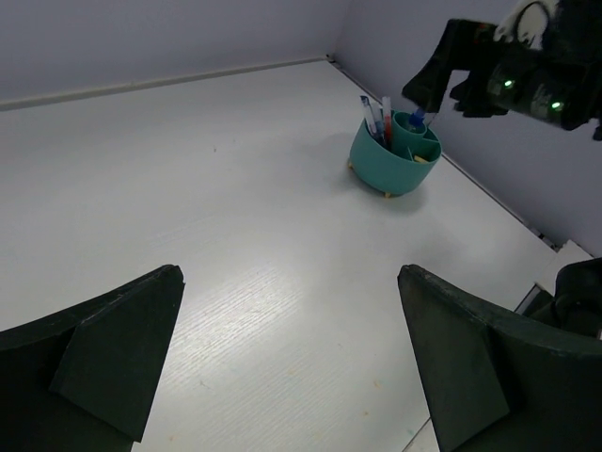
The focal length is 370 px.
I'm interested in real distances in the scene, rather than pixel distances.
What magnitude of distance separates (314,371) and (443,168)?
1.786ft

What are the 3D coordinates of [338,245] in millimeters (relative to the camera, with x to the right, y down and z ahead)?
(52, 21, 563)

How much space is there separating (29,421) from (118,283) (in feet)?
1.292

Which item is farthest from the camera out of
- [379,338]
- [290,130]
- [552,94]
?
[290,130]

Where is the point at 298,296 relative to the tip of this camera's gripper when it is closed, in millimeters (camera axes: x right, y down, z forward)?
(-1, 69, 338)

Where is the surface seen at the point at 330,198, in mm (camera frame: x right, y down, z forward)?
(45, -56, 624)

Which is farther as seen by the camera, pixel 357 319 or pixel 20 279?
pixel 357 319

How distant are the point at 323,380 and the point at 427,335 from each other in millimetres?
338

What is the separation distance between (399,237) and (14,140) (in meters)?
0.589

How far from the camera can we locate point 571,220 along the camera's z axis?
73.5cm

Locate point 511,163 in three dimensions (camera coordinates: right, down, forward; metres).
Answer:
(0.443, -0.145, 0.779)

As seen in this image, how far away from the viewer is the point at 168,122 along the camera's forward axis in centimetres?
62.4

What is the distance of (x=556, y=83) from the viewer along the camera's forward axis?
34.1 centimetres

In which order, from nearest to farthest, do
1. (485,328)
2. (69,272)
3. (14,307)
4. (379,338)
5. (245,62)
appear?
(485,328), (14,307), (69,272), (379,338), (245,62)

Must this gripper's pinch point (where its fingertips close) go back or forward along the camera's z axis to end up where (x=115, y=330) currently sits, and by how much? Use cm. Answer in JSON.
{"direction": "back", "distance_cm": 5.0}

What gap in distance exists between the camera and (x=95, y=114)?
586mm

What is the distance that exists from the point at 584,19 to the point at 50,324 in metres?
0.413

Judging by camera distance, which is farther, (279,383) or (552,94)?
(279,383)

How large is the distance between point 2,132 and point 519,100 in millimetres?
659

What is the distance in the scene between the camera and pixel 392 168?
0.608 metres

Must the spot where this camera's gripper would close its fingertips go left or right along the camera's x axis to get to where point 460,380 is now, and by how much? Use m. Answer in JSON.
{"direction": "right", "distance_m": 0.046}

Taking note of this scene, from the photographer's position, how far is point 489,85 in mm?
399

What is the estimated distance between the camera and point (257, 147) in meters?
0.650

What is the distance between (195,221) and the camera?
51.3 centimetres

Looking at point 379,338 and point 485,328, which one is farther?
point 379,338

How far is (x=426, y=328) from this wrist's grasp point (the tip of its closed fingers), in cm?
5.7

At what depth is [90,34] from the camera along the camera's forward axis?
1.907ft
